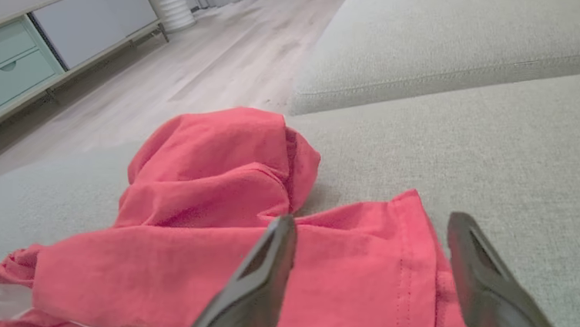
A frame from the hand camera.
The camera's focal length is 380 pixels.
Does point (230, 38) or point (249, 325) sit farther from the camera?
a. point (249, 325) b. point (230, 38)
b.
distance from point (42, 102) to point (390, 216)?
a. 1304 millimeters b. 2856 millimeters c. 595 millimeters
b.
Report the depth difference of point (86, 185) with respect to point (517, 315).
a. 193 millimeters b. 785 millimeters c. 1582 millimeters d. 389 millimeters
d.
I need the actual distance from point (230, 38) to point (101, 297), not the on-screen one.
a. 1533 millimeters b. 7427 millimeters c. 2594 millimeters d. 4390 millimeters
c.
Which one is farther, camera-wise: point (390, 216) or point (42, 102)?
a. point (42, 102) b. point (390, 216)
a.
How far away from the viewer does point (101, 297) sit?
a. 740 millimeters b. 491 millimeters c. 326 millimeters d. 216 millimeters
d.
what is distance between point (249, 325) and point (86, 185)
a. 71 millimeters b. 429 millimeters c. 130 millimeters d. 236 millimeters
b.
